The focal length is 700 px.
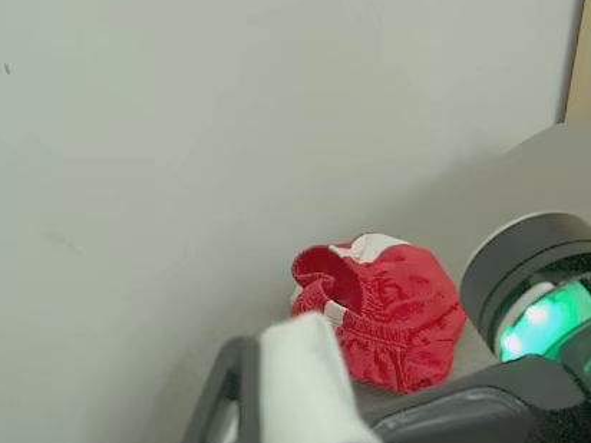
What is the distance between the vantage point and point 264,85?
0.888m

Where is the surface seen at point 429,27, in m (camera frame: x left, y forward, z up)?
(-0.215, 1.189, 0.311)

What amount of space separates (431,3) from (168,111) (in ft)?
1.901

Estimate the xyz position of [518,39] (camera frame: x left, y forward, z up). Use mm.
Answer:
(-451, 1500, 366)

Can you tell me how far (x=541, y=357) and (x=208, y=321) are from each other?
73.5 centimetres

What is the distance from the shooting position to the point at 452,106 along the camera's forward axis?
1.326 metres

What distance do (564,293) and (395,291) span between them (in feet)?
1.482

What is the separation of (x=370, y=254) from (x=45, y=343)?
34.3 centimetres

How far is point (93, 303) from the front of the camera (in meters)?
0.737

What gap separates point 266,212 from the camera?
37.43 inches

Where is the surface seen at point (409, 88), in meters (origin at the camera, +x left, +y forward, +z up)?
(-0.184, 1.185, 0.215)

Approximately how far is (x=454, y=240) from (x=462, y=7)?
577mm

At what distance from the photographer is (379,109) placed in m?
1.125

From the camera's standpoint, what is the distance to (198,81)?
79.5 centimetres

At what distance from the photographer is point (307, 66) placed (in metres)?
0.951

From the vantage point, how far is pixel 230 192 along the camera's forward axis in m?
0.882

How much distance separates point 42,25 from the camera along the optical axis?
626 millimetres

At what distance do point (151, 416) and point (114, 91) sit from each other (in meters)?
0.399
